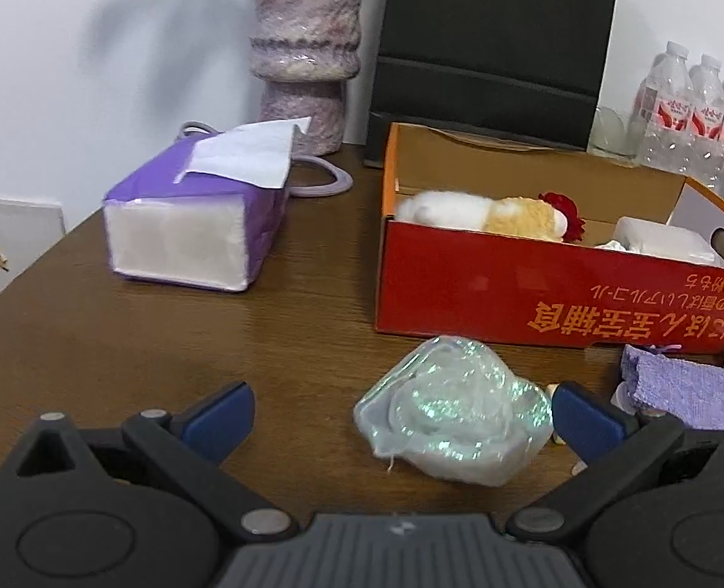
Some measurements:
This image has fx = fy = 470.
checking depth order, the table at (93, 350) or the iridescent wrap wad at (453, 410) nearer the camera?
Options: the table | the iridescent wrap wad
the iridescent wrap wad

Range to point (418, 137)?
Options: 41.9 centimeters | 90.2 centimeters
41.9 centimeters

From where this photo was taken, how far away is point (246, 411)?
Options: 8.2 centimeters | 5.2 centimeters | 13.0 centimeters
13.0 centimeters

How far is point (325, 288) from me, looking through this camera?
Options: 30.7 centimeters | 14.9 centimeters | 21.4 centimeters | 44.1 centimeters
30.7 centimeters

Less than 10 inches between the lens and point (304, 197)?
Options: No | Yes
No

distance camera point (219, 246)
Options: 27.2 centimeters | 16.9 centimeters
27.2 centimeters

